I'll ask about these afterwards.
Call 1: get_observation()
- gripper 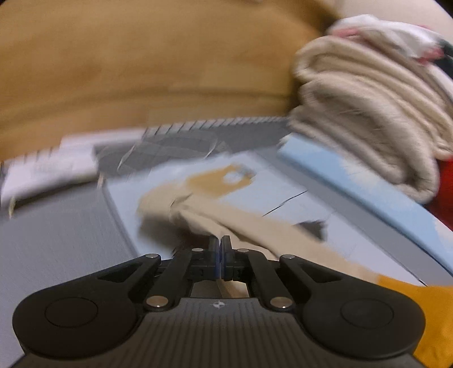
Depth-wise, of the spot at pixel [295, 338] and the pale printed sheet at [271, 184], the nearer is the spot at pixel [295, 338].
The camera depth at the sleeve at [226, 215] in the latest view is 276 mm.
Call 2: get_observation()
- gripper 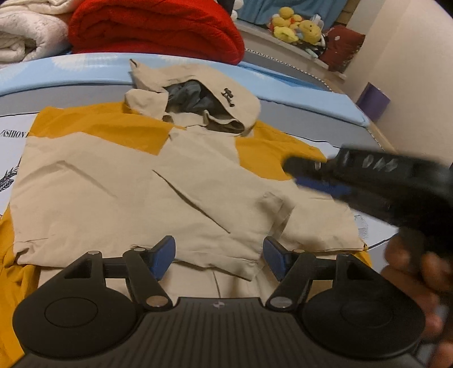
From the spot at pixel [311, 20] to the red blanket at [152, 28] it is 1516 mm.
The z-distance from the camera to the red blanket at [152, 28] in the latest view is 446 mm.
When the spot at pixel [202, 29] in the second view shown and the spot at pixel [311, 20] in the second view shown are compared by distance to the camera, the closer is the spot at pixel [202, 29] in the second view shown.
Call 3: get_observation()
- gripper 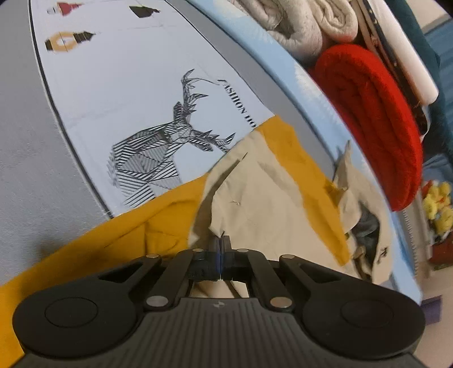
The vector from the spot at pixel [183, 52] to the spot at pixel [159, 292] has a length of 374 mm.
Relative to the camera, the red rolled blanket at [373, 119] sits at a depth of 461 mm.
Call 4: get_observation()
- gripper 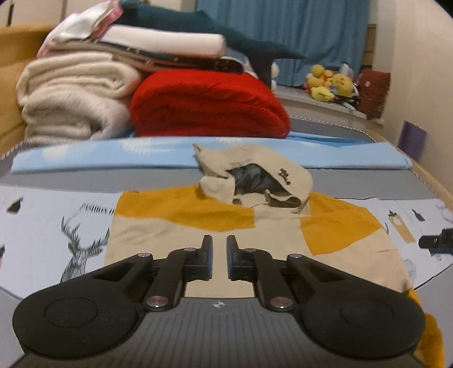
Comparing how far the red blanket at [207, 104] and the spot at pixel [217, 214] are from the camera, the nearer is the spot at pixel [217, 214].
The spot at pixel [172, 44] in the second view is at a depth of 512 mm.
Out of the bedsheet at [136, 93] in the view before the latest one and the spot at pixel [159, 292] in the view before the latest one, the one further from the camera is the bedsheet at [136, 93] in the view before the latest one.
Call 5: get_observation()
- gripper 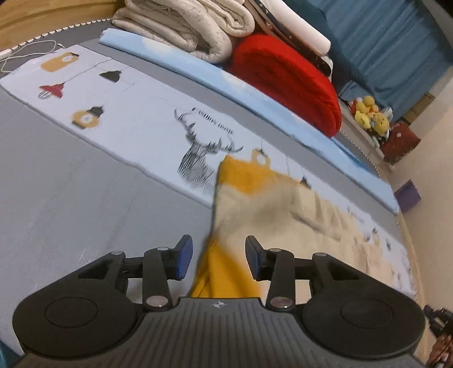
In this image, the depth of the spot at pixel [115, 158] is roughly 336 mm.
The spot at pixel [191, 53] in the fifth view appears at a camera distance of 698 mm.
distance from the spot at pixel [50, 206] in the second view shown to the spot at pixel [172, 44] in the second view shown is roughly 561 mm
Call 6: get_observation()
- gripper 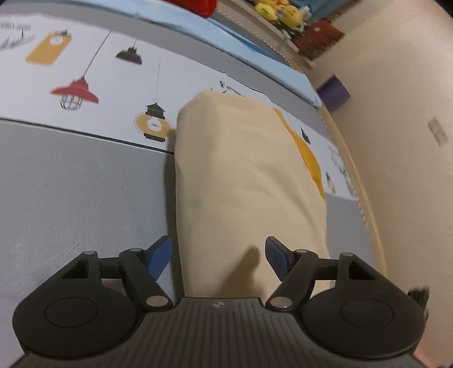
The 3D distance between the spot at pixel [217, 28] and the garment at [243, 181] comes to 767 mm.
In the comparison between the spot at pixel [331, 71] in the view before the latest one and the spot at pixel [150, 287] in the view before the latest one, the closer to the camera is the spot at pixel [150, 287] in the view before the latest one.
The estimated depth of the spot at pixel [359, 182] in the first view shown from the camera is 418 mm.
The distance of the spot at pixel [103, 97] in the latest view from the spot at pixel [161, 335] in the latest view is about 317 mm.
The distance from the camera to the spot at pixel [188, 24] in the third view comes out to 357 mm.
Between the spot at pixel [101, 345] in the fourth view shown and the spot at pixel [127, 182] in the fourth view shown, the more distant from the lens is the spot at pixel [127, 182] in the fourth view shown.
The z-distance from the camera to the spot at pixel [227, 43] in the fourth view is 719 mm.
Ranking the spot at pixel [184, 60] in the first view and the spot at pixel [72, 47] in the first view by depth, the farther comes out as the spot at pixel [184, 60] in the first view.
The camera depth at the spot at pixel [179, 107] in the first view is 522 mm.
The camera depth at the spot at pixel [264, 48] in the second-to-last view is 675 mm.
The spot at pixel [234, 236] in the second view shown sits 257 mm from the camera.
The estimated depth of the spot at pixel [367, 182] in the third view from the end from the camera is 626 mm.
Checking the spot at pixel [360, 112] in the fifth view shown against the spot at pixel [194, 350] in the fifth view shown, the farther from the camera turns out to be the spot at pixel [360, 112] in the fifth view shown.
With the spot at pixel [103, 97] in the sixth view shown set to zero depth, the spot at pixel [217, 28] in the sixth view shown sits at 382 mm.
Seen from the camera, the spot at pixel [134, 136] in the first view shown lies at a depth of 464 mm.
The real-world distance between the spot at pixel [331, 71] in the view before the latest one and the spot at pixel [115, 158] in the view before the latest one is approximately 986 mm.
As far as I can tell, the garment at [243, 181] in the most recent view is 180 mm from the camera.
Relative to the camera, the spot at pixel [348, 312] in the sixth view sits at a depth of 48 mm.
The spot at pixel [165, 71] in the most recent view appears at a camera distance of 376 mm.
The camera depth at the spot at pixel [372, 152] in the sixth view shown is 1115 mm.
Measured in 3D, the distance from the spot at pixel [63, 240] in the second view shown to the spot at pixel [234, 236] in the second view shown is 204 mm.
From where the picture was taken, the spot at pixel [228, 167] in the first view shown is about 422 mm away.
